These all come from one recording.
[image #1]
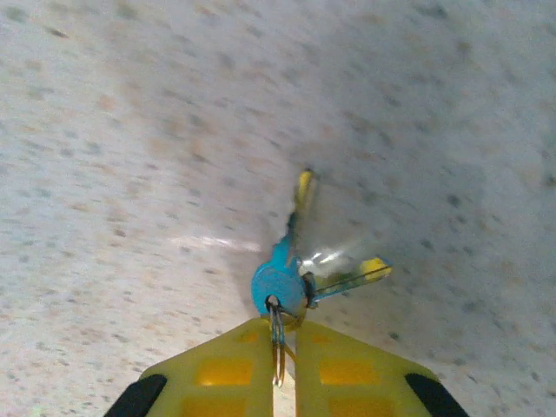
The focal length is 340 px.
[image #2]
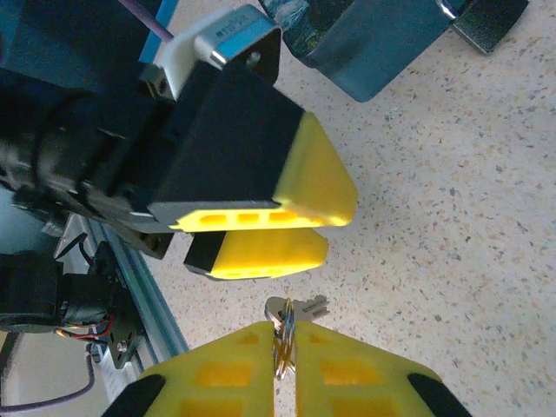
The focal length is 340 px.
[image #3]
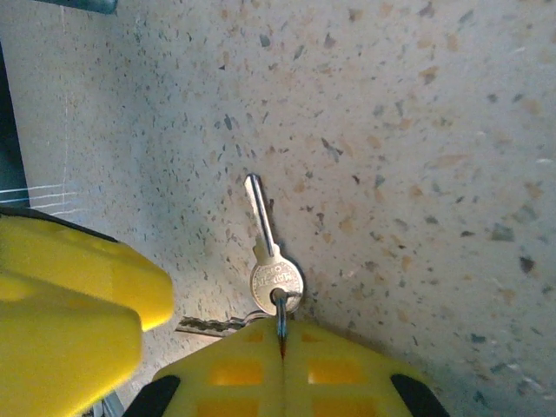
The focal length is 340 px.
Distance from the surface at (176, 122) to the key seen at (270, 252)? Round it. 7 centimeters
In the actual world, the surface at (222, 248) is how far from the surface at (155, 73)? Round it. 8 centimeters
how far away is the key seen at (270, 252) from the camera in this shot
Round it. 10 centimeters
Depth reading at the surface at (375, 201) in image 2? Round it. 24 centimeters
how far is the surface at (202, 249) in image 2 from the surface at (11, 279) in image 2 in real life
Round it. 31 centimeters
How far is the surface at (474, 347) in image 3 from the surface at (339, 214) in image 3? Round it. 4 centimeters
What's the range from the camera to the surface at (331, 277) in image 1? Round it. 9 centimeters
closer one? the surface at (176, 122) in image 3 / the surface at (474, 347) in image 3 the surface at (474, 347) in image 3
